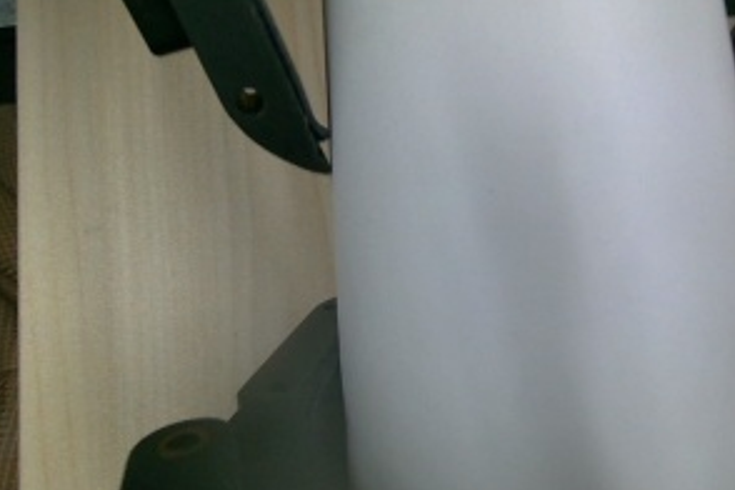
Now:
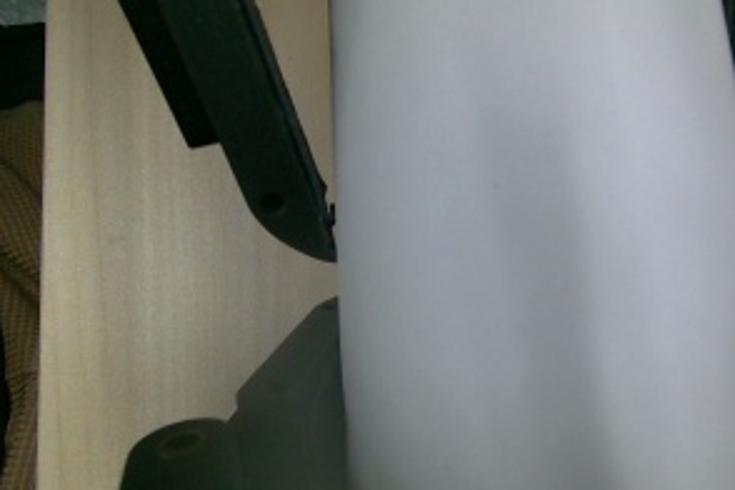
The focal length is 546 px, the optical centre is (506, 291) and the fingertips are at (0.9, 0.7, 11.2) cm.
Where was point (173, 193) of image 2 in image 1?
[149, 184]
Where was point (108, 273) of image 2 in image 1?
[85, 262]
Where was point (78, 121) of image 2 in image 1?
[51, 115]
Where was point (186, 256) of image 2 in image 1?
[163, 244]
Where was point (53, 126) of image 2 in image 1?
[26, 120]
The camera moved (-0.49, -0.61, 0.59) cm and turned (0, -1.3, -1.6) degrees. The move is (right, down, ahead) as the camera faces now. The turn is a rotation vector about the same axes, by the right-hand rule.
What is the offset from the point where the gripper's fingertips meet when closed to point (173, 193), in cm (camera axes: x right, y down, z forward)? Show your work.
In image 1: (149, 184)
Lens distortion: small
Corrected for the turn = (149, 184) rotated by (0, 1.3, 1.6) degrees = (169, 176)
Parallax in y = 176 - 193 = -17 px
Pixels from centre = 176 - 291 = -115 px
Depth = (focal length * move down - pixels from centre * move ahead) / parallax = (546 * (-0.61) - (-115) * 0.59) / (-17) = (-333.06 - (-67.85)) / (-17) = -265.21 / (-17) = 15.6 cm
Right of the camera = (x - centre x) * depth / focal length = (173 - 506) * 15.6 / 546 = -9.5 cm
Down from the camera = (y - centre y) * depth / focal length = (193 - 291) * 15.6 / 546 = -2.8 cm
Offset = (right, down, depth) - fingertips = (-9.5, -2.8, 15.6) - (0.9, 0.7, 11.2) = (-10.4, -3.5, 4.4) cm
Is that point where the fingertips would close? no
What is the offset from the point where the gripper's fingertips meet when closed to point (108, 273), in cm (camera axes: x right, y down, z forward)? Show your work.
In image 1: (85, 262)
Lens distortion: small
Corrected for the turn = (85, 262) rotated by (0, 1.3, 1.6) degrees = (105, 251)
Parallax in y = 251 - 273 = -22 px
Pixels from centre = 251 - 291 = -40 px
Depth = (focal length * move down - pixels from centre * move ahead) / parallax = (546 * (-0.61) - (-40) * 0.59) / (-22) = (-333.06 - (-23.6)) / (-22) = -309.46 / (-22) = 14.1 cm
Right of the camera = (x - centre x) * depth / focal length = (108 - 506) * 14.1 / 546 = -10.3 cm
Down from the camera = (y - centre y) * depth / focal length = (273 - 291) * 14.1 / 546 = -0.5 cm
Offset = (right, down, depth) - fingertips = (-10.3, -0.5, 14.1) - (0.9, 0.7, 11.2) = (-11.2, -1.2, 2.9) cm
Is that point where the fingertips would close? no
